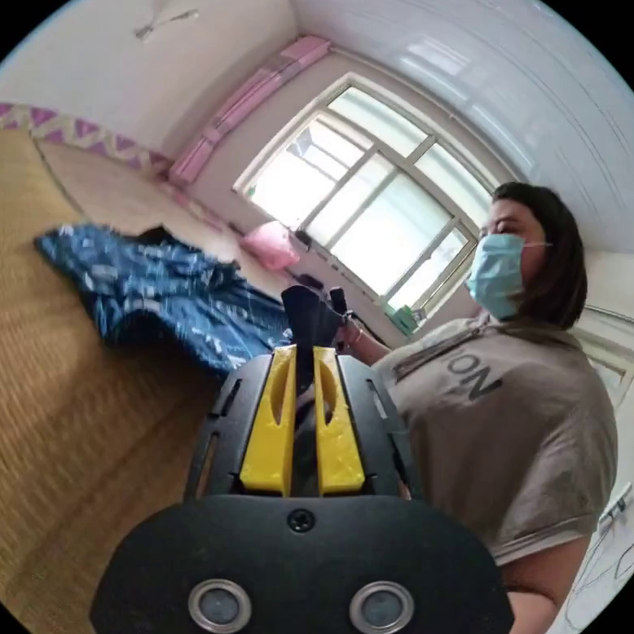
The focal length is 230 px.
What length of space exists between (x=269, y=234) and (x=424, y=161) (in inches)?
65.20

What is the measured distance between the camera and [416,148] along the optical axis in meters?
1.712

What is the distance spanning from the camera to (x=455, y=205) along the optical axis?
1.827 metres

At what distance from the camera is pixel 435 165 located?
5.762 feet

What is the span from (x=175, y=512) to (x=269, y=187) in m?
2.318

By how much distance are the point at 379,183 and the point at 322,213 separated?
0.596 metres

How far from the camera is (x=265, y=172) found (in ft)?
6.255

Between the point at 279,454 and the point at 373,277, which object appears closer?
the point at 279,454

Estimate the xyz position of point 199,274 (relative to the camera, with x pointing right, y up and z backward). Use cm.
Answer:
(-29.3, 11.3, -52.3)

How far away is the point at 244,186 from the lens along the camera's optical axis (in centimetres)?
187.8

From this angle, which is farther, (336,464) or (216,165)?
(216,165)

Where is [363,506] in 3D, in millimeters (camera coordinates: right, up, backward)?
(12, -46, -43)

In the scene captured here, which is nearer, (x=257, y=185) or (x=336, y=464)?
(x=336, y=464)

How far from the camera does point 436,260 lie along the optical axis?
202.1 centimetres

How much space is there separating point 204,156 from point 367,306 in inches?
81.56

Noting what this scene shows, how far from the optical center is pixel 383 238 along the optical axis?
6.581 feet

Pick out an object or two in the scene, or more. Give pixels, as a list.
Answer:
- woven straw mat (20, 403)
- bright window (371, 208)
- blue long sleeve (159, 289)

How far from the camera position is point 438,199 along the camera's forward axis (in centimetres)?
183.2
